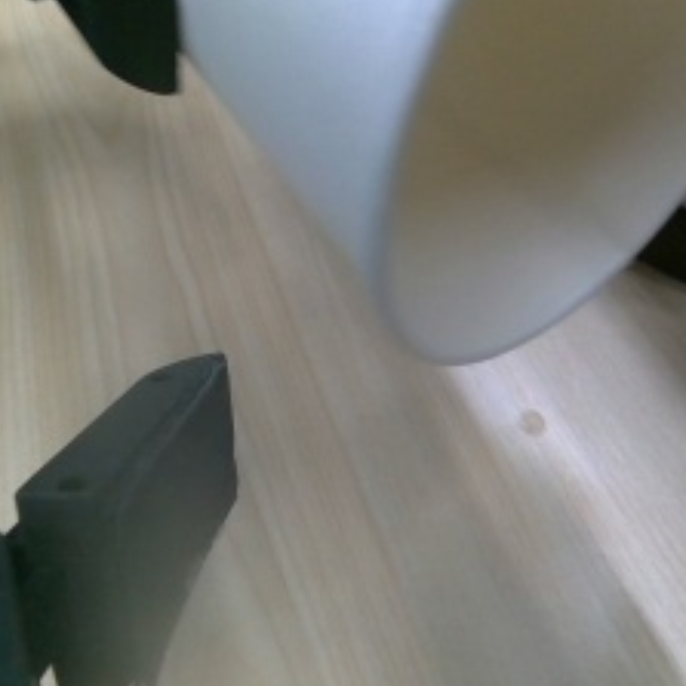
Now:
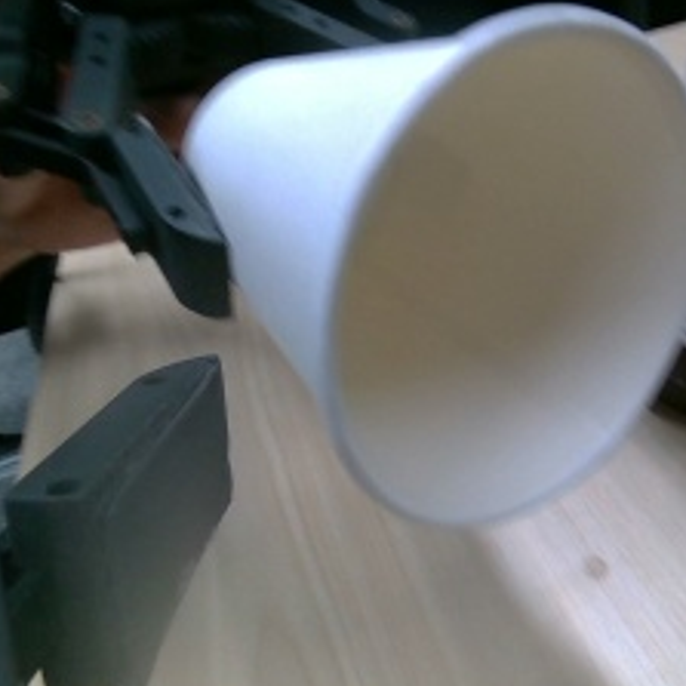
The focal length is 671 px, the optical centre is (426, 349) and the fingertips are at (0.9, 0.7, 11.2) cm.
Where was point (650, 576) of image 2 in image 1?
[586, 431]
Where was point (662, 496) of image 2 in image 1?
[607, 348]
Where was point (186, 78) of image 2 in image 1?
out of view
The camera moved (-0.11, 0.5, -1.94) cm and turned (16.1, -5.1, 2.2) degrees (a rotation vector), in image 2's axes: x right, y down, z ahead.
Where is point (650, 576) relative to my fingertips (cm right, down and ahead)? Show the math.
Same point in image 1: (586, 431)
Lens distortion: small
With the camera's turn undone = (586, 431) rotated by (-16.1, 5.1, -2.2) degrees = (674, 632)
Shift in y = 632 - 576 = 56 px
Pixels from centre = 632 - 349 = 283 px
Depth = (focal length * move down - pixels from centre * move ahead) / shift = (671 * 0.5 - 283 * (-1.94)) / 56 = (335.5 - (-549.02)) / 56 = 884.52 / 56 = 15.8 cm
Right of the camera = (x - centre x) * depth / focal length = (650 - 426) * 15.8 / 671 = 5.3 cm
Down from the camera = (y - centre y) * depth / focal length = (576 - 349) * 15.8 / 671 = 5.3 cm
Offset = (right, down, depth) - fingertips = (5.3, 5.3, 15.8) - (0.9, 0.7, 11.2) = (4.4, 4.6, 4.6) cm
Between the fingers? no
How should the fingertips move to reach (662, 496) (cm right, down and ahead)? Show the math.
Same point in image 1: (607, 348)
Lens distortion: small
With the camera's turn undone = (607, 348) rotated by (-16.1, 5.1, -2.2) degrees = (685, 536)
Shift in y = 536 - 496 = 40 px
Pixels from centre = 536 - 349 = 187 px
Depth = (focal length * move down - pixels from centre * move ahead) / shift = (671 * 0.5 - 187 * (-1.94)) / 40 = (335.5 - (-362.78)) / 40 = 698.28 / 40 = 17.5 cm
Right of the camera = (x - centre x) * depth / focal length = (662 - 426) * 17.5 / 671 = 6.2 cm
Down from the camera = (y - centre y) * depth / focal length = (496 - 349) * 17.5 / 671 = 3.8 cm
Offset = (right, down, depth) - fingertips = (6.2, 3.8, 17.5) - (0.9, 0.7, 11.2) = (5.3, 3.1, 6.3) cm
Between the fingers? no
